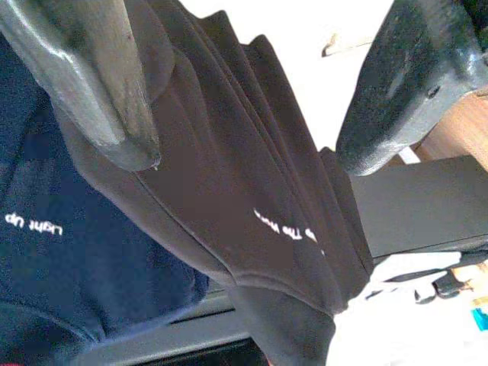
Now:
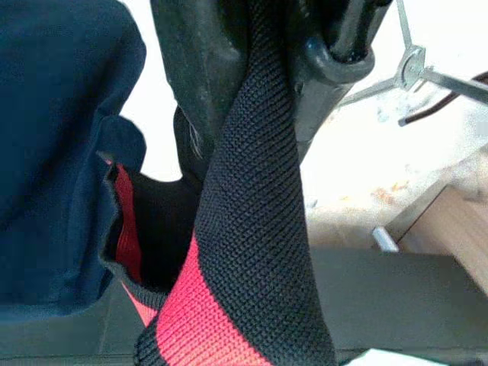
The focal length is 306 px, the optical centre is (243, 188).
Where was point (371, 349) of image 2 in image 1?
[391, 255]
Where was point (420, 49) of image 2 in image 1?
out of view
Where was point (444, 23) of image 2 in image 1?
out of view
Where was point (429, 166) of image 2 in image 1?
hidden
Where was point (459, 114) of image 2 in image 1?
hidden
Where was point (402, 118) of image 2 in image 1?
hidden
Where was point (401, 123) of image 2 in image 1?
hidden
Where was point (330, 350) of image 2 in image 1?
on the gripper
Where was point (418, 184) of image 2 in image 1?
hidden
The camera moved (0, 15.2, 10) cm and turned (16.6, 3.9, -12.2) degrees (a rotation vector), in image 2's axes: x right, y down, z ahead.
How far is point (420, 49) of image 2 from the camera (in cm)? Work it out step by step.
In image 1: out of view, so can't triangulate
Depth: about 58.8 cm
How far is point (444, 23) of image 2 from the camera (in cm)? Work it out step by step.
In image 1: out of view, so can't triangulate
Depth: about 80.6 cm
